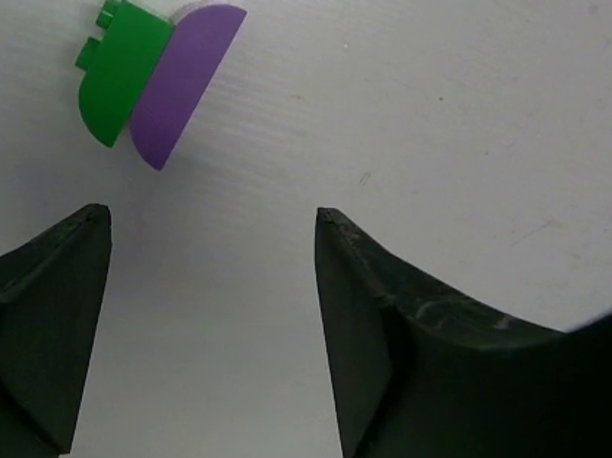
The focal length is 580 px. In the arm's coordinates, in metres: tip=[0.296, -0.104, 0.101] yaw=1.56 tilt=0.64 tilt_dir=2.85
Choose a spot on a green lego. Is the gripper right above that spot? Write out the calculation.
Green lego: at (119, 62)
Where the gripper would land: (174, 137)
Error right in the picture ≈ -0.020 m
Error up in the picture ≈ 0.035 m
Picture right, in the arm's axes = (cos(yaw), sin(yaw)) = (cos(1.56), sin(1.56)) = (0.011, 1.000)
Picture up, in the arm's axes = (-sin(yaw), cos(yaw)) = (-1.000, 0.011)
Move = error right × picture right + error up × picture up = -0.020 × (0.011, 1.000) + 0.035 × (-1.000, 0.011) = (-0.035, -0.020) m
Goal = tip + move = (0.296, -0.104) + (-0.035, -0.020) = (0.261, -0.124) m
Length of the move = √((-0.035)² + (-0.020)²) = 0.040 m
Lined up (within 0.02 m)? 0.040 ≥ 0.02, so no
